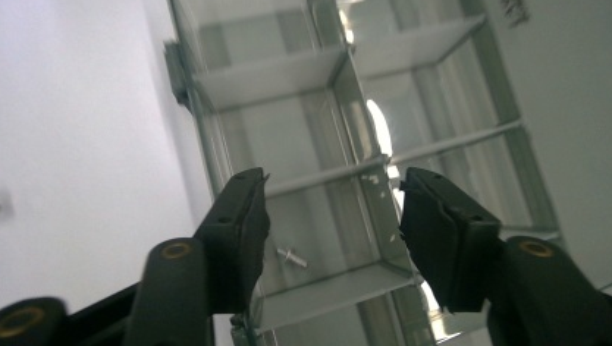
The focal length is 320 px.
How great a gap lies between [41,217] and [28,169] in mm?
24

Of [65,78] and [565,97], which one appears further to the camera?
[565,97]

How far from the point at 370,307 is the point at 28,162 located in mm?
180

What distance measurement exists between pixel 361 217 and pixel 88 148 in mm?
139

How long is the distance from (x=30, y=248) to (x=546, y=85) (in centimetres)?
27.9

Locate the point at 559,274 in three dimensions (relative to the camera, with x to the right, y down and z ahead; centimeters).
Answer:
(4.5, 1.8, 5.6)

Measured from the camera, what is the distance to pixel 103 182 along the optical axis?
154 millimetres

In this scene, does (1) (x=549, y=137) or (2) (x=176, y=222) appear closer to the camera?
(2) (x=176, y=222)

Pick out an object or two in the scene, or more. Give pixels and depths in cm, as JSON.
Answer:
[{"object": "small silver screw", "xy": [289, 255], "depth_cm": 15.8}]

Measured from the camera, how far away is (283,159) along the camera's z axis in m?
0.163

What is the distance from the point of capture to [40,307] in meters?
0.053

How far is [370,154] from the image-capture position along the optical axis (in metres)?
0.138

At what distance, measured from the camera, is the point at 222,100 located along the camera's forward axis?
0.489ft

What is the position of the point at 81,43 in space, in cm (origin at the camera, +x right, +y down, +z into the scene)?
(-11.4, -6.6, 16.0)

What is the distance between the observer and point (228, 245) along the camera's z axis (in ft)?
0.226

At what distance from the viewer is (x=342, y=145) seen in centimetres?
16.6

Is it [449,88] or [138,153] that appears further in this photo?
[449,88]

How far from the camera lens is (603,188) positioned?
176 millimetres
